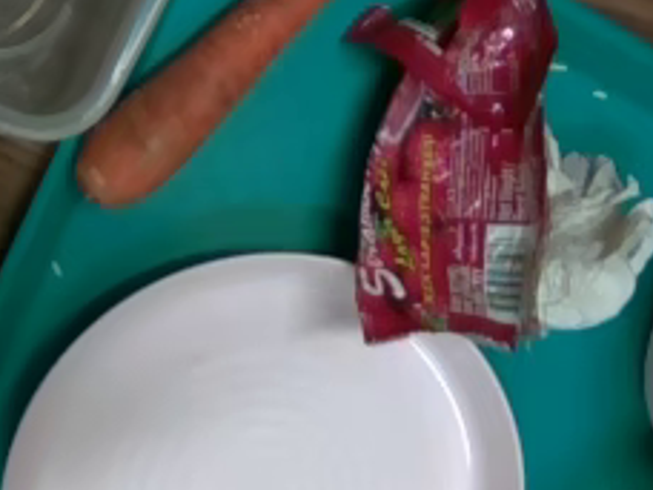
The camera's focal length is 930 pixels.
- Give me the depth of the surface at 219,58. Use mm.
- 297 mm
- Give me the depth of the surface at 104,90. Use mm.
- 208 mm
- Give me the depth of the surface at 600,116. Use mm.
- 366 mm
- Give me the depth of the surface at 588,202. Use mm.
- 329 mm
